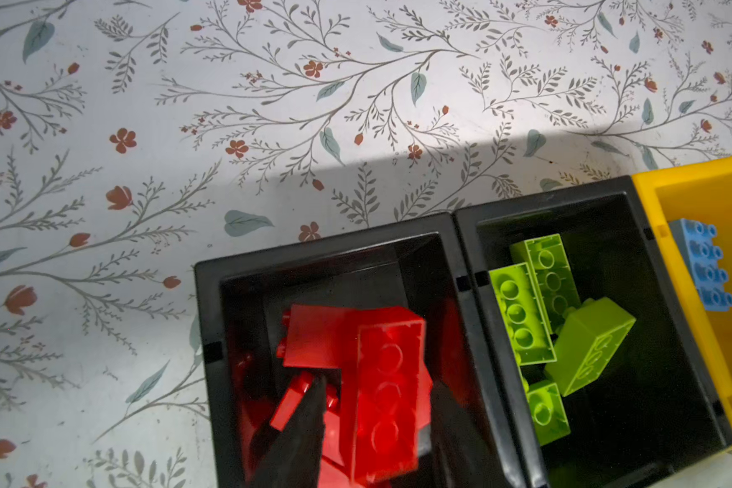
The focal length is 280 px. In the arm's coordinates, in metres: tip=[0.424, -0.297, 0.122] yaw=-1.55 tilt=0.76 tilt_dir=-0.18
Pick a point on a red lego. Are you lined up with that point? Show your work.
Red lego: pixel (390, 378)
Spot straight below the gripper: (359, 373)
Offset right in the picture: about 0.015 m
Offset up in the picture: about -0.002 m
Picture right, in the arm's axes = (cos(yaw), sin(yaw)) = (cos(-1.55), sin(-1.55)) = (0.021, -1.000)
Picture up, in the arm's axes = (-sin(yaw), cos(yaw)) = (1.000, 0.021)
Move = offset right * picture right + offset up * picture up = 0.015 * (0.021, -1.000) + (-0.002) * (1.000, 0.021) = (-0.002, -0.015) m
Target = tip + move = (0.424, -0.297) + (-0.002, -0.015) = (0.422, -0.312) m
Distance to move = sqrt((-0.002)^2 + (-0.015)^2) = 0.015 m
Lined up (within 0.02 m)? 0.015 < 0.02, so yes
